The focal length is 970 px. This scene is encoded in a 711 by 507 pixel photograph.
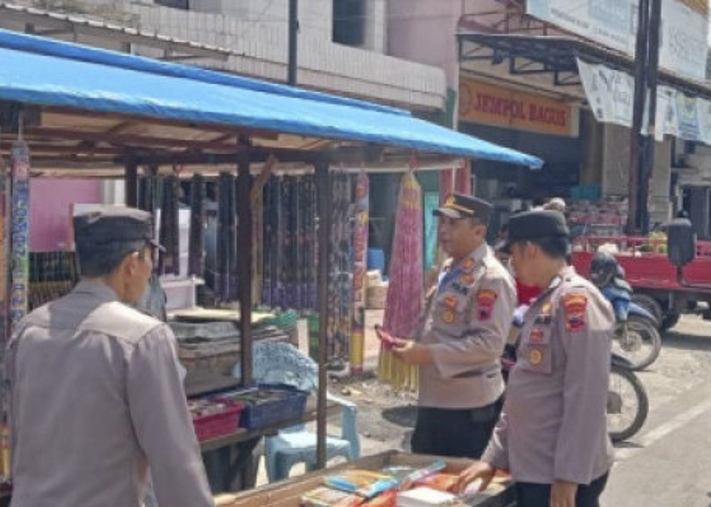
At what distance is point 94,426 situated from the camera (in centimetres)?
240

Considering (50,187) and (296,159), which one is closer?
(296,159)

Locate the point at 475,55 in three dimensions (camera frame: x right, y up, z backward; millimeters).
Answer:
(2030, 3355, -16363)

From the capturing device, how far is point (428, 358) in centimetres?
412

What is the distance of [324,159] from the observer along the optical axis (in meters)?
4.99

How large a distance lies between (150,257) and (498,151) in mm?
3142

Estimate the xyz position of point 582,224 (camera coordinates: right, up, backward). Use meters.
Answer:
(4.15, 0.53, -17.49)

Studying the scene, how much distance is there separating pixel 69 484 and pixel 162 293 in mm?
3135

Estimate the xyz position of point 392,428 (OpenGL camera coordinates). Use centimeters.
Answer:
(30, -139, -765)

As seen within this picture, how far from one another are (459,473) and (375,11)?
1259 centimetres

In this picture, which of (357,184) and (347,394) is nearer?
(357,184)

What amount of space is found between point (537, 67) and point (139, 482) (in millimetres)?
16500

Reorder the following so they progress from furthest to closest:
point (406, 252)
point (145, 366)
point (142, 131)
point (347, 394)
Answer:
point (347, 394), point (406, 252), point (142, 131), point (145, 366)

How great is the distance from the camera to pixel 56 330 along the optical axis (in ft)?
8.03

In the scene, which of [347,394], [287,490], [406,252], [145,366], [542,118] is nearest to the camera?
[145,366]

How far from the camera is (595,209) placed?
60.6 feet

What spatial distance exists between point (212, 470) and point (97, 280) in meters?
2.75

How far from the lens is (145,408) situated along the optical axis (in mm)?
2364

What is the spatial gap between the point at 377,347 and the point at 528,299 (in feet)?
12.3

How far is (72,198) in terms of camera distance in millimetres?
10099

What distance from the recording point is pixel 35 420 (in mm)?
2458

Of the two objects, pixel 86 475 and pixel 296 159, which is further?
pixel 296 159

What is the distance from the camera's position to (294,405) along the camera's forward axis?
532 centimetres
